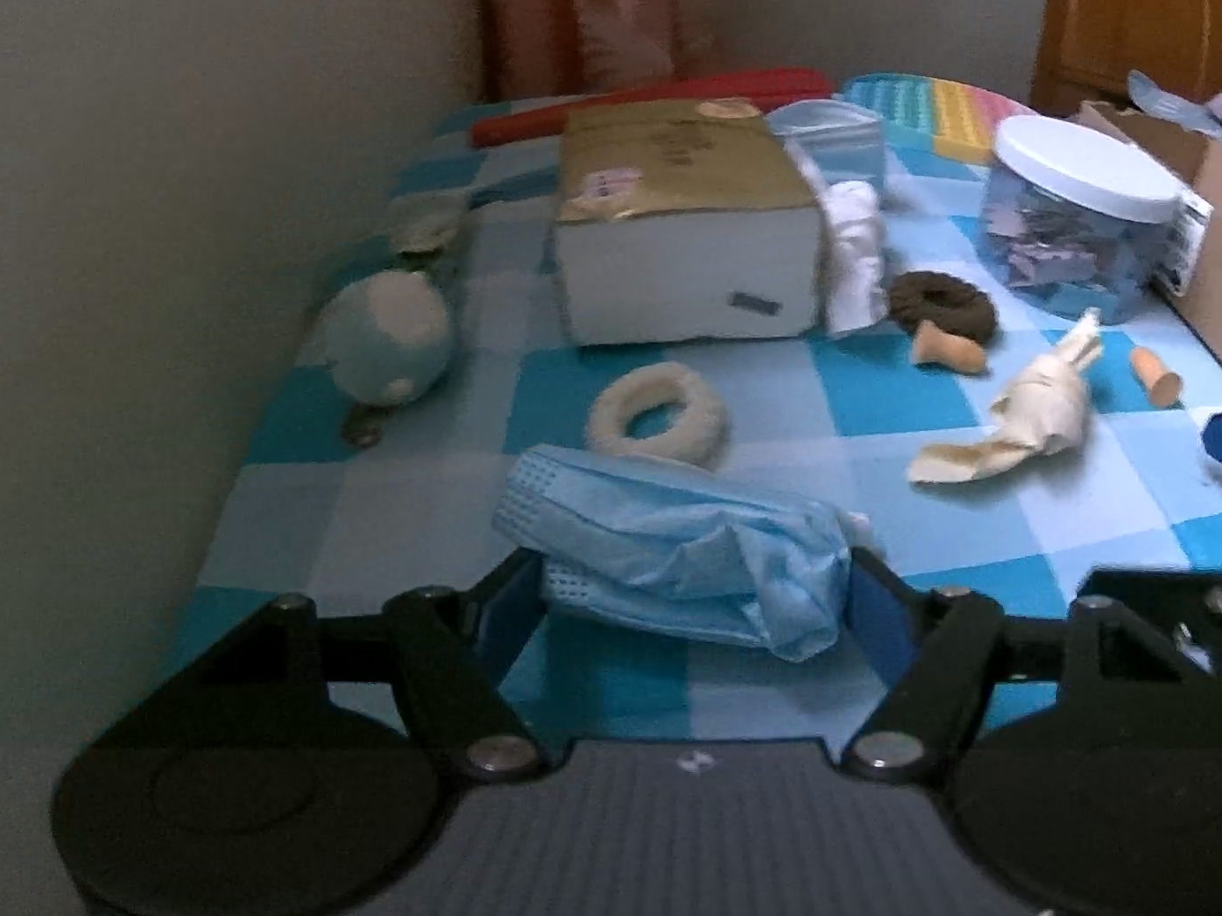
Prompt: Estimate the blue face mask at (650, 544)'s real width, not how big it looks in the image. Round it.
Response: 4 centimetres

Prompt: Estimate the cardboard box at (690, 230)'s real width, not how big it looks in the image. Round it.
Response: 9 centimetres

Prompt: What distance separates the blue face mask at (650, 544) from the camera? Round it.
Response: 14 centimetres

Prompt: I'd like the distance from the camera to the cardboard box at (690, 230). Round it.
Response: 22 centimetres

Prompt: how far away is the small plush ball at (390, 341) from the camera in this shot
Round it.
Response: 20 centimetres

